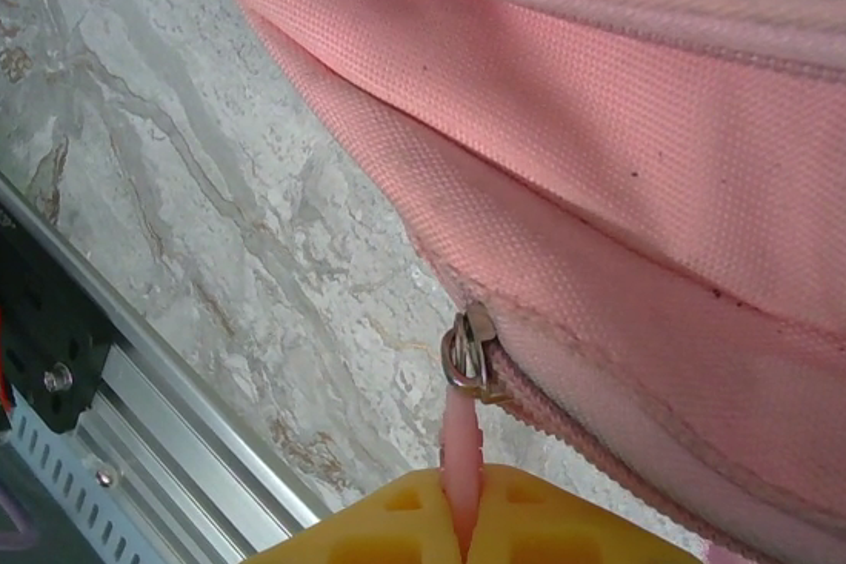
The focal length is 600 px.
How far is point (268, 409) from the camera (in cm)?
22.7
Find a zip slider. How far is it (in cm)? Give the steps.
Position in the image: (465, 343)
Edge pixels: (462, 313), (480, 400)
Span in the image = sqrt((480 - 462)^2 + (400 - 313)^2) = 89 px
True span ≈ 1.3 cm
Distance = focal length * true span / span in the image = 600 * 1.3 / 89 = 8.8 cm
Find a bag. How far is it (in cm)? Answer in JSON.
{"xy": [649, 129], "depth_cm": 8.3}
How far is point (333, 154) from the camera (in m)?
0.194
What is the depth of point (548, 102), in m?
0.087
